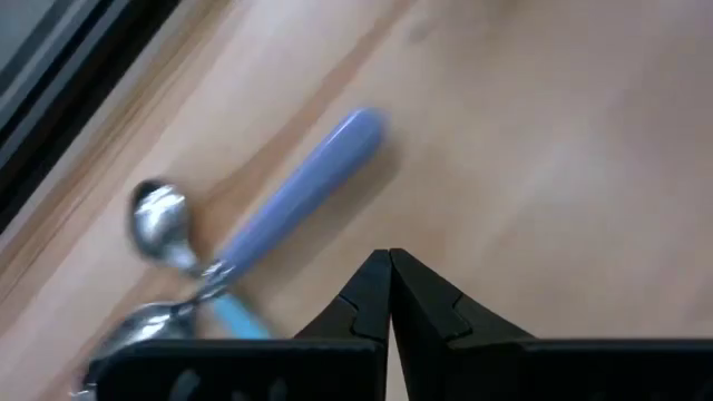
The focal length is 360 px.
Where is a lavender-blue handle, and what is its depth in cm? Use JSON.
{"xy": [345, 149], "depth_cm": 14.0}
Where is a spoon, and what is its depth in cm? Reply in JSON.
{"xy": [164, 319], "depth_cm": 14.7}
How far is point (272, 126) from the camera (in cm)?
15.4
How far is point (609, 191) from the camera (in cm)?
13.0
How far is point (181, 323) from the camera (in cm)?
14.6
